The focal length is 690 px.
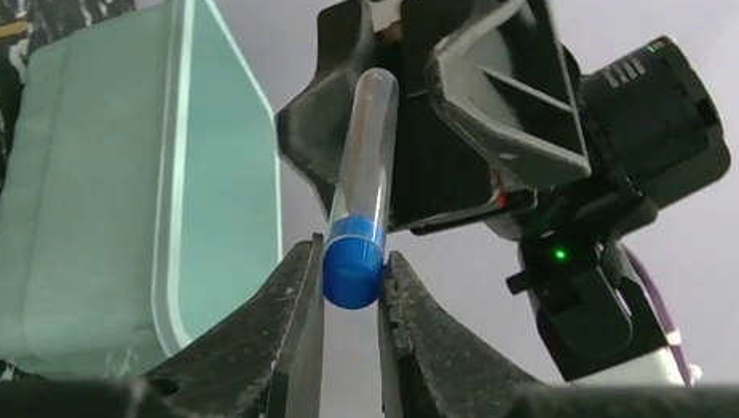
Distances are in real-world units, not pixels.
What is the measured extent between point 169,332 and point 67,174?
0.146 m

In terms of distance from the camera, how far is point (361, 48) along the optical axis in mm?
265

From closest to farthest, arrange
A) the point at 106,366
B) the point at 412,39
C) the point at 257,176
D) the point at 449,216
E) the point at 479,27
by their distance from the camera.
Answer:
the point at 479,27 → the point at 449,216 → the point at 412,39 → the point at 106,366 → the point at 257,176

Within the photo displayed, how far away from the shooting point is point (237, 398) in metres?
0.074

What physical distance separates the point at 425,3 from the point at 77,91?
0.299 meters

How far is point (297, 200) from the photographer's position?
78.4cm

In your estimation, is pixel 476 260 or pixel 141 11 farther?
pixel 476 260

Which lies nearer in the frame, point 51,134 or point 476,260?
point 51,134

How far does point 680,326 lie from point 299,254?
714 mm

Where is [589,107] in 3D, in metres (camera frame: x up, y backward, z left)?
(0.046, -0.312, -0.100)

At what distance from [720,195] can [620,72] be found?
487mm

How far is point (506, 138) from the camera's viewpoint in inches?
7.92

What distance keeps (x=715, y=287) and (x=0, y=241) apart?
0.682 meters

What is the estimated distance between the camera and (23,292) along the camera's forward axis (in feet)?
1.349

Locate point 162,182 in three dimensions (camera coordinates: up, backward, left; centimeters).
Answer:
(1.6, -40.3, 12.2)

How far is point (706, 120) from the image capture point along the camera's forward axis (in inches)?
12.10

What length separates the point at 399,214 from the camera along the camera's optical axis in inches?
10.17

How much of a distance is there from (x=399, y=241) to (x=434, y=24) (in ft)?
1.704

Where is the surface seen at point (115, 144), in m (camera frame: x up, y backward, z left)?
(0.042, -0.438, 0.163)

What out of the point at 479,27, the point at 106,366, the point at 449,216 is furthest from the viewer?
the point at 106,366

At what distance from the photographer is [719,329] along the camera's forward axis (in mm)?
749

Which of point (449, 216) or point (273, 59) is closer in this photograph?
point (449, 216)

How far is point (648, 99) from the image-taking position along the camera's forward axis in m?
0.304
